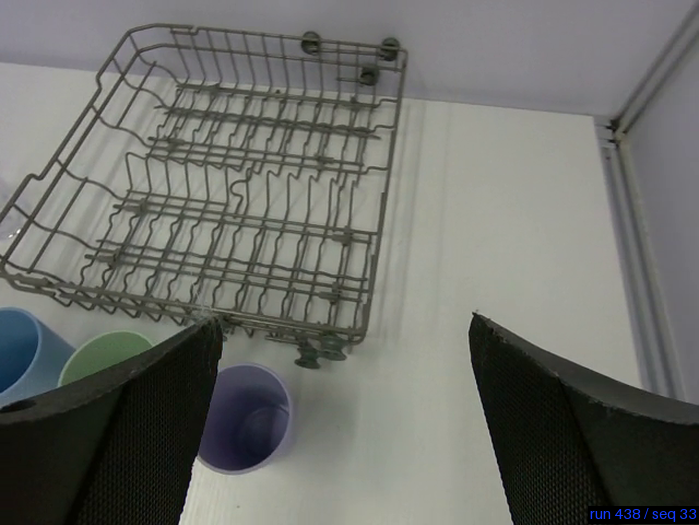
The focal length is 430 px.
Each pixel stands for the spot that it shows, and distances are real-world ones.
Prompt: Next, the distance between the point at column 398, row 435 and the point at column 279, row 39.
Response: approx 0.579 m

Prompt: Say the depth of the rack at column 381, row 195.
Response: I'd say 0.575 m.

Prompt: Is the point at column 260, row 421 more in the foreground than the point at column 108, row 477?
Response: no

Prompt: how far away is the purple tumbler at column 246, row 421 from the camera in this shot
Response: Looks like 0.451 m.

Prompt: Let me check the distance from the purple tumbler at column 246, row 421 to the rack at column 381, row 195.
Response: I'd say 0.326 m.

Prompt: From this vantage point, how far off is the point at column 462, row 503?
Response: I'd say 0.421 m.

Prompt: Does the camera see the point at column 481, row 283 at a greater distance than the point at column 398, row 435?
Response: yes

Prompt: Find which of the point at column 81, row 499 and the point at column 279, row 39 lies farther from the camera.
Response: The more distant is the point at column 279, row 39.

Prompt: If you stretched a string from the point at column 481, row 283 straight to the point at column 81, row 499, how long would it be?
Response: Roughly 0.512 m.

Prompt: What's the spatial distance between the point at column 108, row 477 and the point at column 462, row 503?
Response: Looks like 0.426 m.

